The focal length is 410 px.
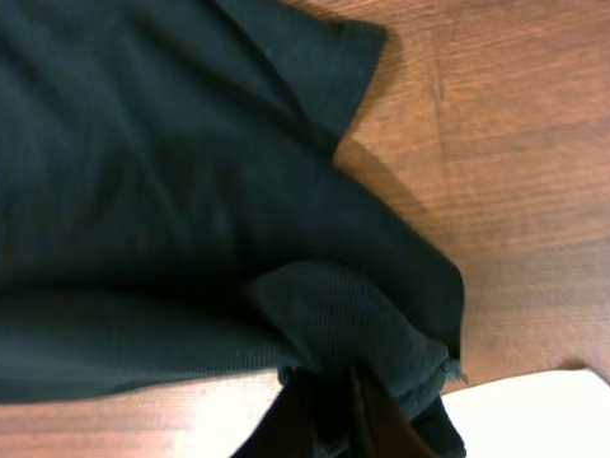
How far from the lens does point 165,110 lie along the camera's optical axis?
204 mm

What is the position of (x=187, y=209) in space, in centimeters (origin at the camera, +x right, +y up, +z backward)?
(-5.9, 1.0, -21.3)

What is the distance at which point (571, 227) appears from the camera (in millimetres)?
170

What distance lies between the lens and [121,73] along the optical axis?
0.673ft

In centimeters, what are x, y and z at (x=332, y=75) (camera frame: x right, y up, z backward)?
(1.2, 6.8, -18.1)

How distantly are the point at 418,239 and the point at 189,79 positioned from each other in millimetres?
131

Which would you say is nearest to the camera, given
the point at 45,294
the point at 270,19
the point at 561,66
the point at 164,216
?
the point at 561,66

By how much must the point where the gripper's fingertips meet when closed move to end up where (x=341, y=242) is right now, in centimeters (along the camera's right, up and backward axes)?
(1.1, 2.8, -9.9)

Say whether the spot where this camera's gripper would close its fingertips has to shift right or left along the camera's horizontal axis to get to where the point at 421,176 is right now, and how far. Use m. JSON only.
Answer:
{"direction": "right", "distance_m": 0.046}

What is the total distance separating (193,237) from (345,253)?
79mm

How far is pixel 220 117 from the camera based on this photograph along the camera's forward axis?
0.652ft

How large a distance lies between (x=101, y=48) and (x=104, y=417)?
218 millimetres

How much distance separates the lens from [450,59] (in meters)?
0.171

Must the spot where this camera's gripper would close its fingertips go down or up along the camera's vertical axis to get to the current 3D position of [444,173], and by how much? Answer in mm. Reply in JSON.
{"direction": "up", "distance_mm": 59}

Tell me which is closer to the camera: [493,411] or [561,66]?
[561,66]

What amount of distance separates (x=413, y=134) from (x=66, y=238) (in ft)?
0.638

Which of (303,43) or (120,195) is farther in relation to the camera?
(120,195)

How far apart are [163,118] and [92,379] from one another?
158 mm

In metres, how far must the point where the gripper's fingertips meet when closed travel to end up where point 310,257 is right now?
0.108

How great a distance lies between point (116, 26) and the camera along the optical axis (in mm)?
201

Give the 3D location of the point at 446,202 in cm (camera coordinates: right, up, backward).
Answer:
(6.5, 1.2, -18.3)

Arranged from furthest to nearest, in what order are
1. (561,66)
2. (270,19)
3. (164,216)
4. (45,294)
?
(45,294)
(164,216)
(270,19)
(561,66)

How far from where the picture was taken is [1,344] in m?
0.232

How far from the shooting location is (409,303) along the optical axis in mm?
188

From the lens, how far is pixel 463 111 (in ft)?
0.570

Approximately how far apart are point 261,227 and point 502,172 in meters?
0.114
